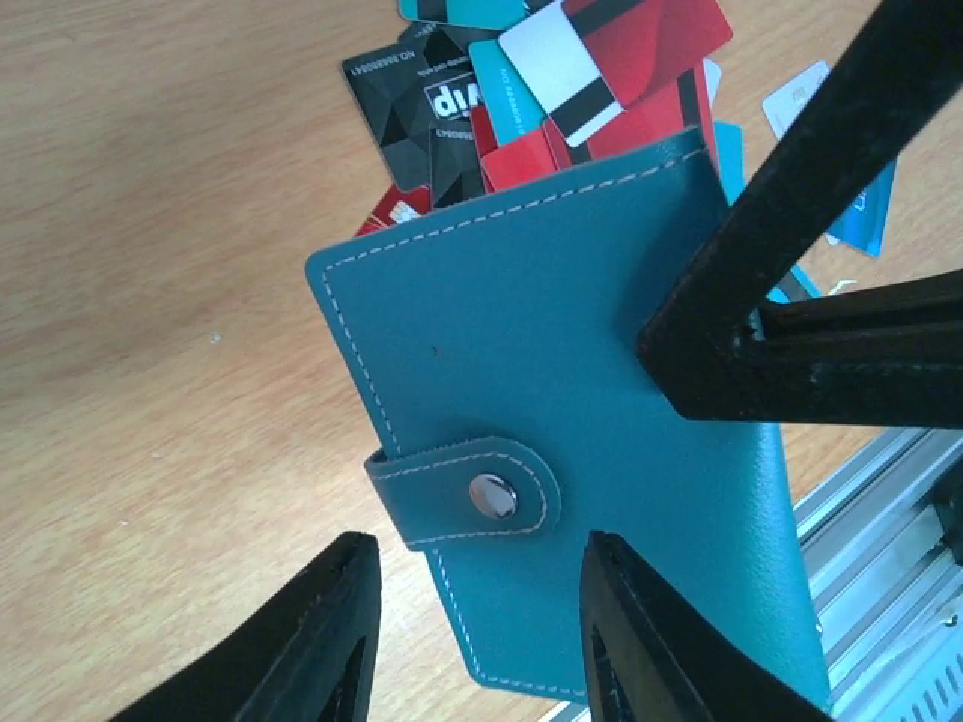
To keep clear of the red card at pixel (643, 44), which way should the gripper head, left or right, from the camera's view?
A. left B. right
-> A
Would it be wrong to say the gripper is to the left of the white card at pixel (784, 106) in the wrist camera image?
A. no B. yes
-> A
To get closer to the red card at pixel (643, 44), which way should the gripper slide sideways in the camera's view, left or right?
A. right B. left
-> A
